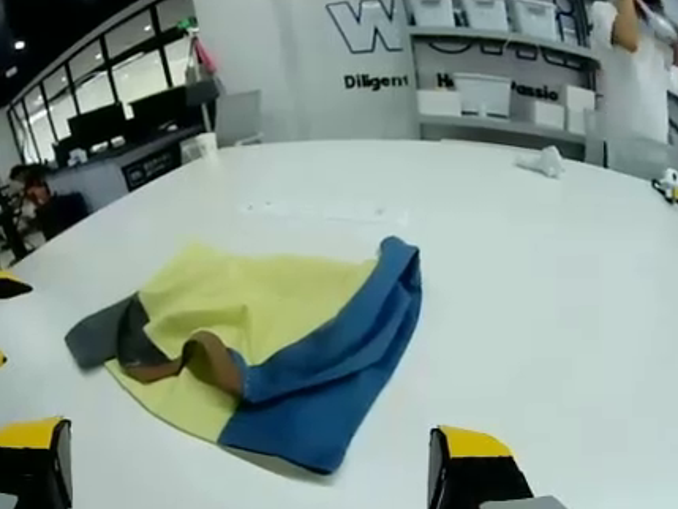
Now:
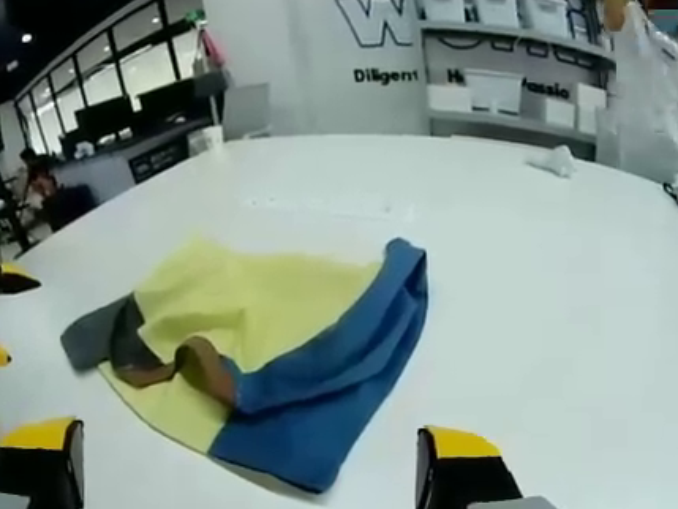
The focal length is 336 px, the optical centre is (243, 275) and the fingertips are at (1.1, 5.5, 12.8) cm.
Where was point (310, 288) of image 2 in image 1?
[308, 285]
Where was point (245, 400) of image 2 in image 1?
[253, 390]
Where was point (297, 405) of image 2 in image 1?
[301, 393]
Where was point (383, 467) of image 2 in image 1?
[387, 449]
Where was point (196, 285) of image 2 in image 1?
[198, 284]
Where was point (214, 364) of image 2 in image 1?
[221, 357]
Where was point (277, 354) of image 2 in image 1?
[280, 347]
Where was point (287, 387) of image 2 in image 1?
[292, 377]
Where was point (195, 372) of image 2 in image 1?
[202, 365]
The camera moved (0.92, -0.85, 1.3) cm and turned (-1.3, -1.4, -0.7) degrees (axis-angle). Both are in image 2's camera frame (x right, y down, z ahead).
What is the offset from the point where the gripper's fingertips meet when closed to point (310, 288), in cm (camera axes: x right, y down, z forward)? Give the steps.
Same point in image 1: (308, 285)
Lens distortion: too large to triangulate
Depth by eye ≈ 31.7 cm
Right of the camera = (x - centre x) × depth / focal length = (310 - 243) × 31.7 / 336 = 6.3 cm
Down from the camera = (y - centre y) × depth / focal length = (288 - 275) × 31.7 / 336 = 1.2 cm
Offset = (right, down, depth) - fingertips = (6.3, 1.2, 31.7) - (1.1, 5.5, 12.8) = (5.2, -4.3, 18.9) cm
Would the fingertips close on that exact spot? no
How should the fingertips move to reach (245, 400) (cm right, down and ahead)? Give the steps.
Same point in image 1: (253, 390)
Lens distortion: too large to triangulate
Depth by eye ≈ 21.5 cm
Right of the camera ≈ 0.2 cm
Down from the camera ≈ 8.4 cm
Offset = (right, down, depth) - fingertips = (0.2, 8.4, 21.5) - (1.1, 5.5, 12.8) = (-0.9, 2.9, 8.7) cm
Would the fingertips close on that exact spot? no
